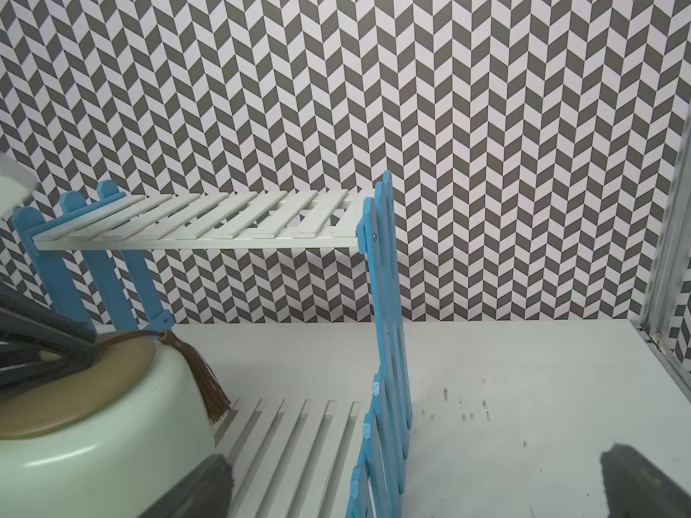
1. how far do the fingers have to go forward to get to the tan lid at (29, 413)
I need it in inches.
4.1
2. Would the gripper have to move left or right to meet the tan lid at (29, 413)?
left
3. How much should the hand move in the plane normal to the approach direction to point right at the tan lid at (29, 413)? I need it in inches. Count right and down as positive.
-9.2, 4.0
